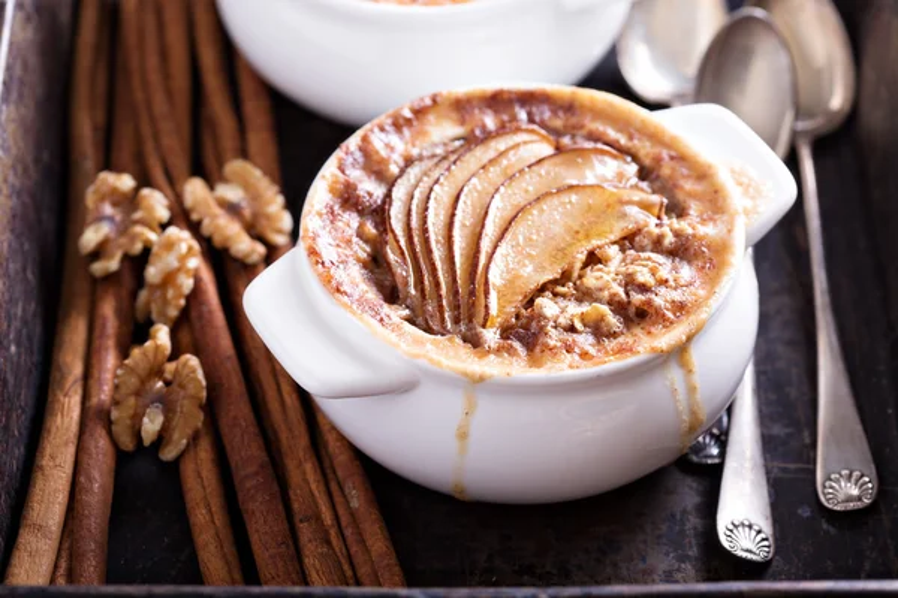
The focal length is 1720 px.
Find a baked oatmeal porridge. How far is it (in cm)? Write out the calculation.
Position in the image: (523, 229)
Opposite edges: (304, 220), (741, 241)
Apparent span = √((741 − 304)² + (241 − 220)²) = 438 px
Real span ≈ 11.2 cm
Depth = focal length × real span / apparent span = 1720 × 11.2 / 438 = 44.0 cm
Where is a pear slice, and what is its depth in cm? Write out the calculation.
Position in the image: (448, 208)
Opposite edges: (442, 323), (494, 133)
Apparent span = √((494 − 442)² + (323 − 133)²) = 197 px
Real span ≈ 5.1 cm
Depth = focal length × real span / apparent span = 1720 × 5.1 / 197 = 44.5 cm
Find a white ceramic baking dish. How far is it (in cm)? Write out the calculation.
Position in the image: (527, 405)
Opposite edges: (330, 414), (756, 320)
Apparent span = √((756 − 330)² + (414 − 320)²) = 436 px
Real span ≈ 10.7 cm
Depth = focal length × real span / apparent span = 1720 × 10.7 / 436 = 42.2 cm
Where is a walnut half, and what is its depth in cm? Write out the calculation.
Position in the image: (157, 396)
Opposite edges: (159, 456), (163, 326)
Apparent span = √((163 − 159)² + (456 − 326)²) = 130 px
Real span ≈ 3.6 cm
Depth = focal length × real span / apparent span = 1720 × 3.6 / 130 = 47.6 cm
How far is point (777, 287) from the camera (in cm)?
50.9
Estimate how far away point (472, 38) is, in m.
0.508
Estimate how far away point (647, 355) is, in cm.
40.9
